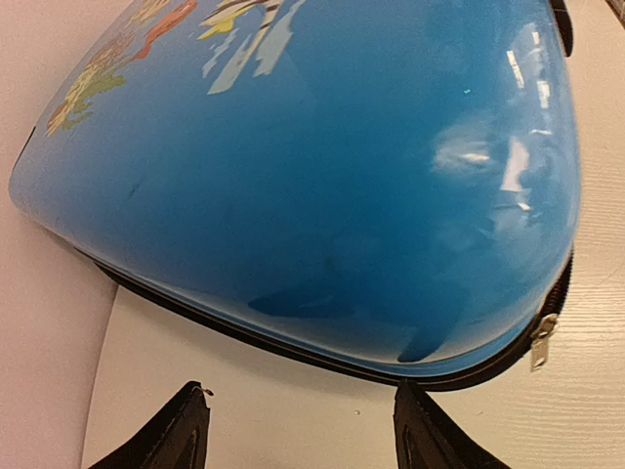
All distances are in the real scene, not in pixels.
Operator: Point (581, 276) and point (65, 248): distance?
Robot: Approx. 58.5 centimetres
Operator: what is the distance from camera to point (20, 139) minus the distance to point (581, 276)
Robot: Approx. 10.4 centimetres
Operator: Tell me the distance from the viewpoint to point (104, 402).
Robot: Approx. 36.0 centimetres
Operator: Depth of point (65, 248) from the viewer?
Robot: Approx. 38.0 centimetres
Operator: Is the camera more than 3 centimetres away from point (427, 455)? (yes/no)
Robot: Yes
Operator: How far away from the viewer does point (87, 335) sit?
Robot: Approx. 40.2 centimetres
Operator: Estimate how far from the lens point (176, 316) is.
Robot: Approx. 36.4 centimetres
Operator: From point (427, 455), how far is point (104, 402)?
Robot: Approx. 45.9 centimetres
